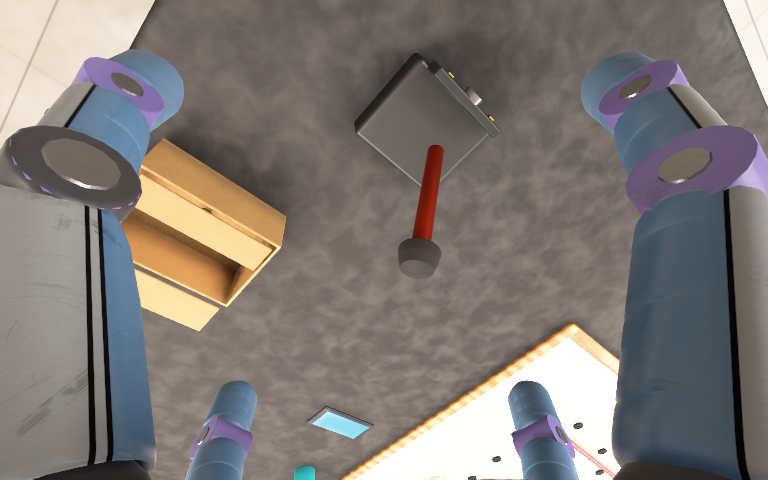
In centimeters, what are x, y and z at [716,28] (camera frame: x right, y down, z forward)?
(50.1, -31.9, 58.5)

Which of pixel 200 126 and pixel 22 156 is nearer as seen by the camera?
pixel 22 156

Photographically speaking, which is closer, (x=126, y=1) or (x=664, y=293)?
(x=664, y=293)

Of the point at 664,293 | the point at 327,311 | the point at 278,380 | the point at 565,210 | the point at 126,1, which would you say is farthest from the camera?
the point at 126,1

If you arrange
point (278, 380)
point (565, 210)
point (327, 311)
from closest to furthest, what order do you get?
point (565, 210) → point (327, 311) → point (278, 380)

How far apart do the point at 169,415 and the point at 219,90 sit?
2.694 ft

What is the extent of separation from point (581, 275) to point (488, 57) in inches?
20.65

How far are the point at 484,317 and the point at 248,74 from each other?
68.2cm

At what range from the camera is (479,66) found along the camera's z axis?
57.7cm

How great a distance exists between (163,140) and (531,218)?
25.33 inches

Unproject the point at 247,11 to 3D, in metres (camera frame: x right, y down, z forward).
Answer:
(-0.178, -0.297, 0.505)

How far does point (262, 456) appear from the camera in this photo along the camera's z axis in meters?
1.118

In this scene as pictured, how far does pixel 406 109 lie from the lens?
1.807ft

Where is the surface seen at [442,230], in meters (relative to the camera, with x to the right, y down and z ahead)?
(0.111, -0.018, 0.739)

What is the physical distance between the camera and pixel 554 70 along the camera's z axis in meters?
0.593

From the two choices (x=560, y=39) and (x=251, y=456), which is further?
(x=251, y=456)

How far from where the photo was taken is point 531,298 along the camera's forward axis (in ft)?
2.864

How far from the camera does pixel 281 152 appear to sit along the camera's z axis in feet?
2.023

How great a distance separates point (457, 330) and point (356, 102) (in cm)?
56.8

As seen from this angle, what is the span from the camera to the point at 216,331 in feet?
2.690

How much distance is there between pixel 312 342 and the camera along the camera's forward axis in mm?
872

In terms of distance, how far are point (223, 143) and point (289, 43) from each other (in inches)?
7.13

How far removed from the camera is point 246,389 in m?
0.203
